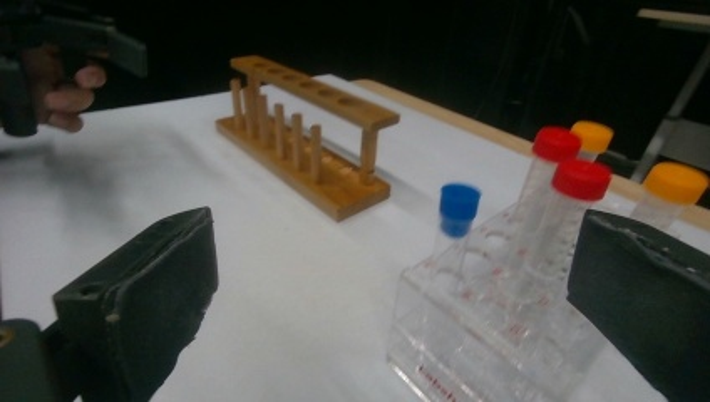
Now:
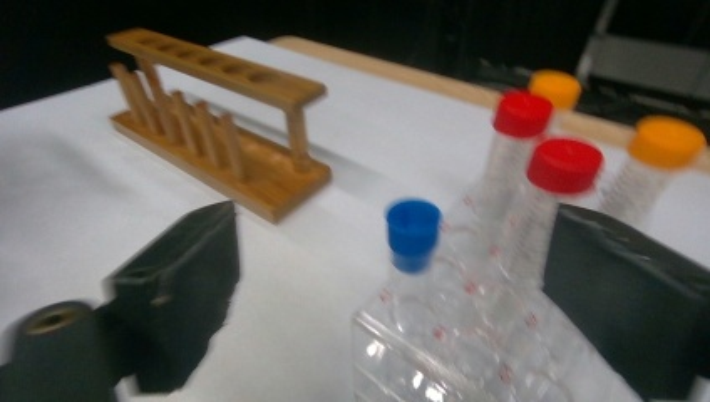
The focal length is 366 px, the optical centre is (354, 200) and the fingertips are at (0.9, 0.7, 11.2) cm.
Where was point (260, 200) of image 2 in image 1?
[328, 199]
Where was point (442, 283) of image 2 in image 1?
[476, 266]
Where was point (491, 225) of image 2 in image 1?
[521, 234]
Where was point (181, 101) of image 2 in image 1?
[280, 112]
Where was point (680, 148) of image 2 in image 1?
[684, 184]
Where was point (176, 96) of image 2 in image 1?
[277, 108]
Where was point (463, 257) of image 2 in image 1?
[495, 251]
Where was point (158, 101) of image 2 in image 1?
[260, 111]
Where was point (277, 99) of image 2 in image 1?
[358, 119]
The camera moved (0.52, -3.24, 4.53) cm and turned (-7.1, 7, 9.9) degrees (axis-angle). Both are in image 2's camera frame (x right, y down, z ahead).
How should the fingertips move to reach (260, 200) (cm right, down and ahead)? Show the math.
Same point in image 1: (328, 199)
Lens distortion: small
Without the rotation = (328, 199) rotated by (7.1, -7, -9.9) degrees = (278, 162)
Shift in y = 162 - 200 = -38 px
Pixels from centre = 162 - 200 = -38 px
Depth = (focal length × move down - pixels from centre × move ahead) / shift = (366 × (-3.24) - (-38) × 4.53) / (-38) = (-1185.84 - (-172.14)) / (-38) = -1013.7 / (-38) = 26.7 cm
Right of the camera = (x - centre x) × depth / focal length = (260 - 354) × 26.7 / 366 = -6.9 cm
Down from the camera = (y - centre y) × depth / focal length = (200 - 200) × 26.7 / 366 = 0.0 cm
Offset = (right, down, depth) - fingertips = (-6.9, 0.0, 26.7) - (0.9, 0.7, 11.2) = (-7.8, -0.7, 15.5) cm
Is that point where the fingertips would close? no
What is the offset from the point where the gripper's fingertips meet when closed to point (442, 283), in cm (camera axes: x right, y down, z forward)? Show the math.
Same point in image 1: (476, 266)
Lens distortion: small
Without the rotation = (476, 266) rotated by (7.1, -7, -9.9) degrees = (432, 202)
Shift in y = 202 - 283 = -81 px
Pixels from centre = 202 - 200 = 2 px
Depth = (focal length × move down - pixels from centre × move ahead) / shift = (366 × (-3.24) - 2 × 4.53) / (-81) = (-1185.84 - 9.06) / (-81) = -1194.9 / (-81) = 14.8 cm
Right of the camera = (x - centre x) × depth / focal length = (442 - 354) × 14.8 / 366 = 3.6 cm
Down from the camera = (y - centre y) × depth / focal length = (283 - 200) × 14.8 / 366 = 3.4 cm
Offset = (right, down, depth) - fingertips = (3.6, 3.4, 14.8) - (0.9, 0.7, 11.2) = (2.7, 2.7, 3.6) cm
Is that point where the fingertips would close? no
